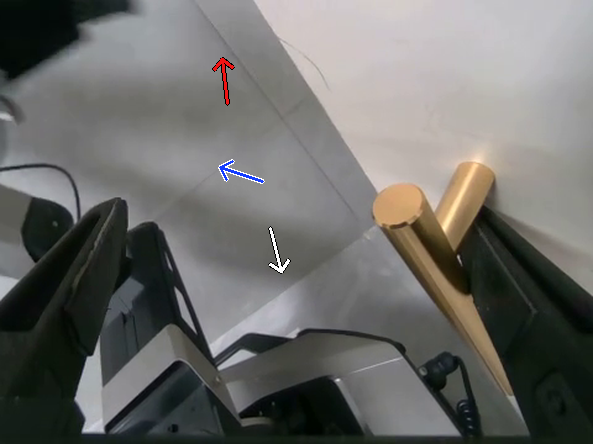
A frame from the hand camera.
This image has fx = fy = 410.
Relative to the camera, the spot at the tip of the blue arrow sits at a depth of 724 mm.
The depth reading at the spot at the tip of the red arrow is 601 mm.
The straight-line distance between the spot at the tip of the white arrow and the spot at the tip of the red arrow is 508 mm.
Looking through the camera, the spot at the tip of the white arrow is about 953 mm away.
